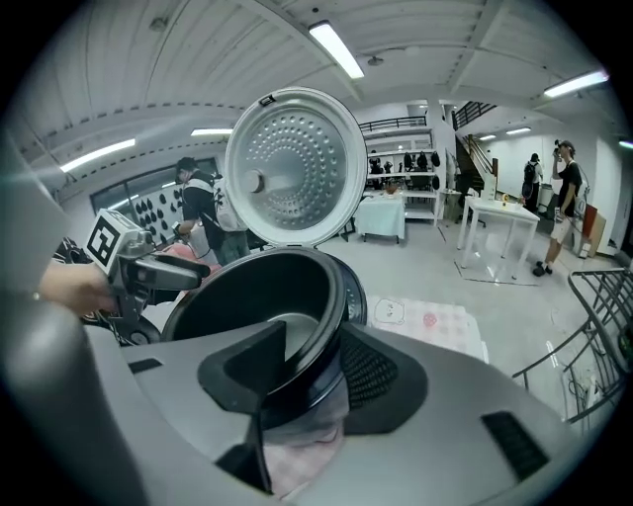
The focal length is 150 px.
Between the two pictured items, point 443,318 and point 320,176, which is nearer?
point 320,176

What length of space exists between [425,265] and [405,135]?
2.69 metres

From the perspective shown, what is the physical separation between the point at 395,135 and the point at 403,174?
2.937ft

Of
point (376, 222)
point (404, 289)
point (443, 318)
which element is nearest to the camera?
point (443, 318)

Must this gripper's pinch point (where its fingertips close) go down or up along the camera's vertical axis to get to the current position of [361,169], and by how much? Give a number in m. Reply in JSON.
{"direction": "up", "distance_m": 0.164}

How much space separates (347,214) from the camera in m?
0.22

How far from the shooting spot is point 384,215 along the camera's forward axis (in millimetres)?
2027

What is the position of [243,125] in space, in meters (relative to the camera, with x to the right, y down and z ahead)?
(-0.129, -0.227, 0.206)

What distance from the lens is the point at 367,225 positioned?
2.20 metres

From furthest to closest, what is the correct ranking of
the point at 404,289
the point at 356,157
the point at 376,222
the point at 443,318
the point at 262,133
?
the point at 376,222, the point at 404,289, the point at 443,318, the point at 262,133, the point at 356,157

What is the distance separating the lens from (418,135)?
7.284 ft

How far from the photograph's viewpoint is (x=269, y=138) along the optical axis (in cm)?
21.6

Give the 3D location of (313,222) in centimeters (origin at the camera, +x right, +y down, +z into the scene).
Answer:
(-0.4, -4.9, 25.8)

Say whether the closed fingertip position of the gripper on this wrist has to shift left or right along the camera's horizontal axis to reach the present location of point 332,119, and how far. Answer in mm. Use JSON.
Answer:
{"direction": "right", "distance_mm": 31}

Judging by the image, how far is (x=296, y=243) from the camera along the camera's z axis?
0.27 meters

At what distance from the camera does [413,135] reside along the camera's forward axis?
2.27 meters

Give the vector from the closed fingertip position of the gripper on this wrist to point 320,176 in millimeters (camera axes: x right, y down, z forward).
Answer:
(16, -171, 115)

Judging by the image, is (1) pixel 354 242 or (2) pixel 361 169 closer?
(2) pixel 361 169

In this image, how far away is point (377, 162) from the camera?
2.82m

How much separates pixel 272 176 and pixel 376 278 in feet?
5.42

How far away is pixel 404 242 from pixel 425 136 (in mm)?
2330

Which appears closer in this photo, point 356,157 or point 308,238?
point 356,157

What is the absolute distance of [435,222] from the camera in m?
2.43

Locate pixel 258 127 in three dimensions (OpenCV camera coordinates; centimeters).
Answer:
(-10.0, -21.8, 21.0)

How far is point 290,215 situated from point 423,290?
1623 mm

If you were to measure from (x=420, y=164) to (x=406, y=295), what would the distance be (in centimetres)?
238.2

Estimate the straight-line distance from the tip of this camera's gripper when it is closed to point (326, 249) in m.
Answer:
2.35
